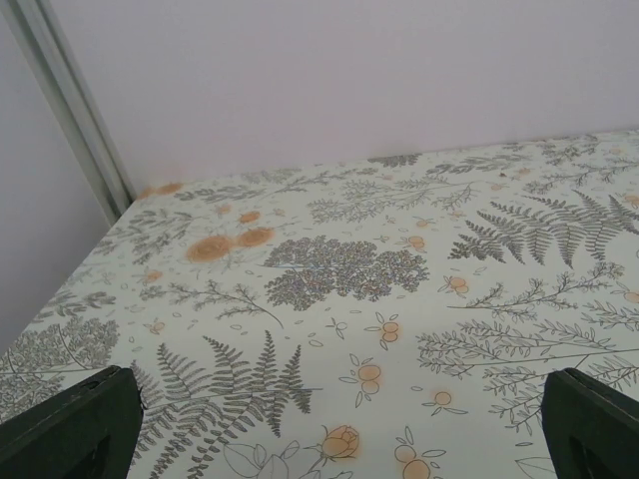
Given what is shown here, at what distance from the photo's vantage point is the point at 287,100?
45.8cm

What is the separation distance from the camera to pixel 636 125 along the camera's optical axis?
0.447 meters

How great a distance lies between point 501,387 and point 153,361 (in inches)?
8.27

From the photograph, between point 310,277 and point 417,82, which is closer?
point 310,277

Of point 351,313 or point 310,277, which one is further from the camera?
point 310,277

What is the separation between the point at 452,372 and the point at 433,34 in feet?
1.072

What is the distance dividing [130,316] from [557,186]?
37.1 cm

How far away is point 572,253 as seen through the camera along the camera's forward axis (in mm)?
299

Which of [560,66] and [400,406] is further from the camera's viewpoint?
[560,66]

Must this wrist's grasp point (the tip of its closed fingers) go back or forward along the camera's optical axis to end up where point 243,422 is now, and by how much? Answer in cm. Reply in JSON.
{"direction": "forward", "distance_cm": 13.7}

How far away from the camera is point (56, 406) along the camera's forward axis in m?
0.074

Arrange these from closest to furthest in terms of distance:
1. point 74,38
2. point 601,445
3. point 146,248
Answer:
1. point 601,445
2. point 146,248
3. point 74,38

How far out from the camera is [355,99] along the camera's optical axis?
0.453m

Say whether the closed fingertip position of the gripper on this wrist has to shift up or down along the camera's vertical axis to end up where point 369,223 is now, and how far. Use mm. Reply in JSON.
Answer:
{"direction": "up", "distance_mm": 49}

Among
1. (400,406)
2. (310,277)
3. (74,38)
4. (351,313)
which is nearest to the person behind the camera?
(400,406)

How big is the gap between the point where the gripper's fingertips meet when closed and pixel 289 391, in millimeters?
159

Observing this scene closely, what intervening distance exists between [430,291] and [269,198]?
0.706 feet

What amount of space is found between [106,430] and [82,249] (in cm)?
42.4

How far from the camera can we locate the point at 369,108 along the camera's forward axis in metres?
0.457

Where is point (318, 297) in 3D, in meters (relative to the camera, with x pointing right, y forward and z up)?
(-0.001, 0.307, -0.041)

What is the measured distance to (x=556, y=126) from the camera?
45.4 centimetres

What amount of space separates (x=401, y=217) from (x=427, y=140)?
0.461 ft

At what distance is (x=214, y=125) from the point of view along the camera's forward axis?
1.571 feet

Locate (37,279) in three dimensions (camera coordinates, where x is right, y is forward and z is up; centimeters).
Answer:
(-25.4, 39.4, -3.6)

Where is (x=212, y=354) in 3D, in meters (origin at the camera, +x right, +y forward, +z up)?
(-0.068, 0.277, -0.073)

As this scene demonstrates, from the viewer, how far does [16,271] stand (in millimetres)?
374

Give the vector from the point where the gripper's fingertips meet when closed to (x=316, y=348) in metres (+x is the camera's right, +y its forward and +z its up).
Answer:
(-0.007, 0.171, -0.033)
